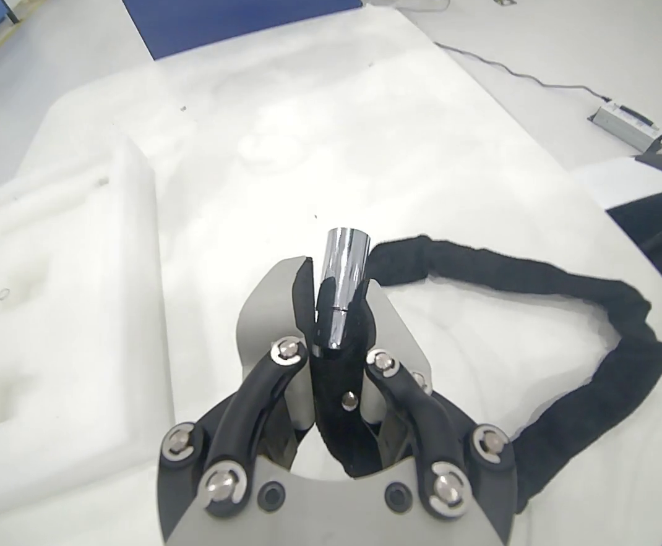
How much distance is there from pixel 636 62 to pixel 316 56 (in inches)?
80.43

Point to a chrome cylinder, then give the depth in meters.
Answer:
(341,281), 0.122 meters

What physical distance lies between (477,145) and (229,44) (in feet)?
1.48

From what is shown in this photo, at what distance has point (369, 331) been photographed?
10.3 centimetres

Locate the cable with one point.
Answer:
(609, 295)

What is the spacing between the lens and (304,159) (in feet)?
1.02

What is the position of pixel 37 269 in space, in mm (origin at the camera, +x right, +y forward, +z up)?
(-241, 235, 3)

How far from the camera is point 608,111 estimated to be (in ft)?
3.61

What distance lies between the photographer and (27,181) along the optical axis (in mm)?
292

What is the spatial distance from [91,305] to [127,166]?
5.94 inches

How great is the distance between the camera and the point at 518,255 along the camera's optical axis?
0.22 meters

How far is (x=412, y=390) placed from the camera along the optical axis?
80mm

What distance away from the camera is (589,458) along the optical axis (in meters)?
0.14

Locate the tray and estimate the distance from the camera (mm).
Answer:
(54, 236), 253 mm

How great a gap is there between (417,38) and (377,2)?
87.09 inches

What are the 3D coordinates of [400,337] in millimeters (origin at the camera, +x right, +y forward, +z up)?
(24, 100, -22)

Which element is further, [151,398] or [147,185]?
[147,185]

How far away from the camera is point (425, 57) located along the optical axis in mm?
391

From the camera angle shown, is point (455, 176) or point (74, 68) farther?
point (74, 68)

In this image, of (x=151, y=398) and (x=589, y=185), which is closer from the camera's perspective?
(x=151, y=398)
